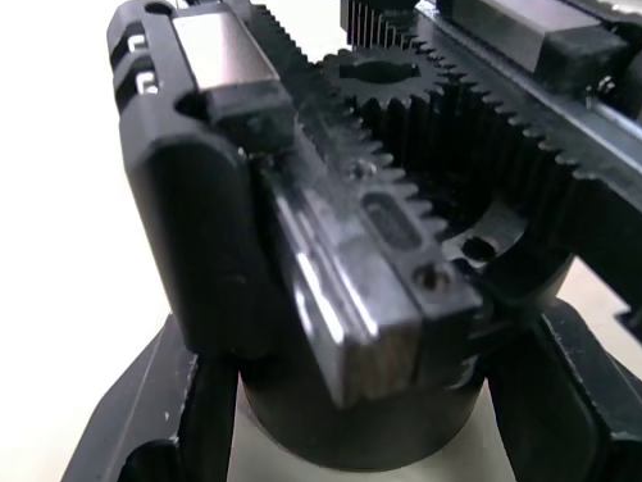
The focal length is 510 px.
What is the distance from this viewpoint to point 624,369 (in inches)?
2.53

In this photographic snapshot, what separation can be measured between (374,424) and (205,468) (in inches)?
0.97

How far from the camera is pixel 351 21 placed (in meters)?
0.079

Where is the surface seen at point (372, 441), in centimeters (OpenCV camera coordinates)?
(0.8, 3.0, 7.5)

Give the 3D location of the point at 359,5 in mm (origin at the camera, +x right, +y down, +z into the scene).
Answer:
(6, -34, 75)

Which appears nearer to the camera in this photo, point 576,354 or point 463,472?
point 576,354

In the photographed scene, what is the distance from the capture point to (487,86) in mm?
61

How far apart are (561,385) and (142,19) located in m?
0.071

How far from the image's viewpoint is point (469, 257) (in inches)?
2.37

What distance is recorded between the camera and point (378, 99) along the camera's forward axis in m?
0.062

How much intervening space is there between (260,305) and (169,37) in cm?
3.4

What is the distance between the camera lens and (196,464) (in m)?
0.062

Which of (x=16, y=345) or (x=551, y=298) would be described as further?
(x=16, y=345)

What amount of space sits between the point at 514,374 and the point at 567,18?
4.8 centimetres

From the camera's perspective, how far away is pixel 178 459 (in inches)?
2.26

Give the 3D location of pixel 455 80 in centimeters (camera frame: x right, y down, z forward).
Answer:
(1.7, -2.0, 6.4)

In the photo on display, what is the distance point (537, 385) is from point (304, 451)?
38 millimetres

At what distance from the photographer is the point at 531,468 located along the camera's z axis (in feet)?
0.230

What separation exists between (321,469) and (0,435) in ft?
0.189

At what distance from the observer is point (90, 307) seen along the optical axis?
0.111 meters

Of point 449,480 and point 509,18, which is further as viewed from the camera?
point 449,480
